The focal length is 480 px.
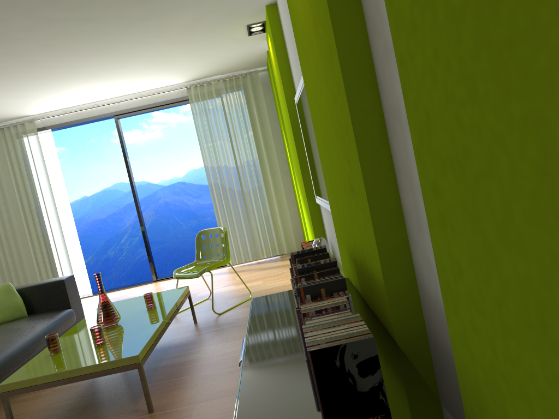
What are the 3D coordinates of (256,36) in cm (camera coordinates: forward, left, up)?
(515, 25, 185)

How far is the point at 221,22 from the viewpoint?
446cm

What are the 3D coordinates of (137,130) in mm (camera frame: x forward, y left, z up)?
(12784, 3741, 2097)

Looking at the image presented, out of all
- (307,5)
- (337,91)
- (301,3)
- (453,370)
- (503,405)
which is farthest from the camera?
(301,3)

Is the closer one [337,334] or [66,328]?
[337,334]

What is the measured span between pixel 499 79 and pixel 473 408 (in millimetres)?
637

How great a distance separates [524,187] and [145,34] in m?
4.35

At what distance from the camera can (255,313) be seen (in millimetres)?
2179

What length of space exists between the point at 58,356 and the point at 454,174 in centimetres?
298

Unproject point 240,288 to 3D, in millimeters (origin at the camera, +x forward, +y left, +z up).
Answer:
(5380, 434, -883)

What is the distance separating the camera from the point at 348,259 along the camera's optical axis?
2.30 m

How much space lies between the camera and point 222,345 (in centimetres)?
364

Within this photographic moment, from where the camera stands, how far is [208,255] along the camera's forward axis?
5017mm

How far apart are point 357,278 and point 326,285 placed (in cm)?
61

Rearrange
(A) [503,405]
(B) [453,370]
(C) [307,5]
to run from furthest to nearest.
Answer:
1. (C) [307,5]
2. (B) [453,370]
3. (A) [503,405]

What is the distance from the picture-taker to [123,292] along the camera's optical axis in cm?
675

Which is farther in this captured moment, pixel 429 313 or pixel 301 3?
pixel 301 3

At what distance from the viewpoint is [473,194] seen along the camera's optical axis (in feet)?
2.27

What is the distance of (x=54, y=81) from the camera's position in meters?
5.20

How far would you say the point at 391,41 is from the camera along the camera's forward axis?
4.12 ft

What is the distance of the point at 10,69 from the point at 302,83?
2.92 m

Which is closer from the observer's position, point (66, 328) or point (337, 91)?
point (337, 91)

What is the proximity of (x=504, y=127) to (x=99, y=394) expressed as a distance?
10.7 ft
